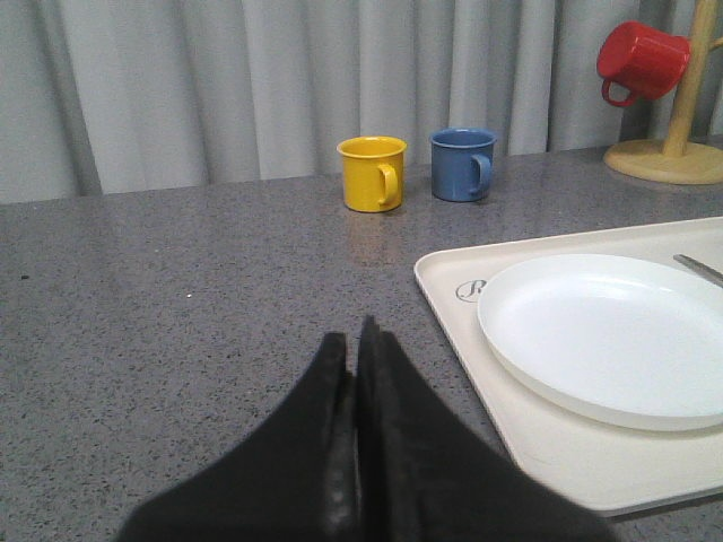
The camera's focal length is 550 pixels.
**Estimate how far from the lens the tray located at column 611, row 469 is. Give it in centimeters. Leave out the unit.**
29.0

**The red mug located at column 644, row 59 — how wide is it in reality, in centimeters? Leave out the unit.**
9.4

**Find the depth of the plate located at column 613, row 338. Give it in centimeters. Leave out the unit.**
38.5

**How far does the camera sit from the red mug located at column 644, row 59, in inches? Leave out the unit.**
24.3

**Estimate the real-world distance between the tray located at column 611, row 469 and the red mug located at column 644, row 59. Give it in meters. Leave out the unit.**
0.493

